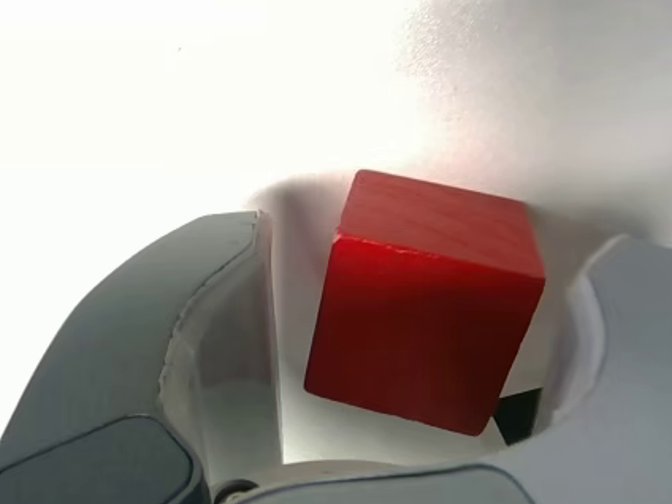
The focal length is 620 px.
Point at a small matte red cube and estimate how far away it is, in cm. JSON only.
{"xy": [431, 294], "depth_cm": 11.9}
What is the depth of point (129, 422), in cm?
7.4
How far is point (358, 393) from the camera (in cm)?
13.2
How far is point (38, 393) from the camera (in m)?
0.08
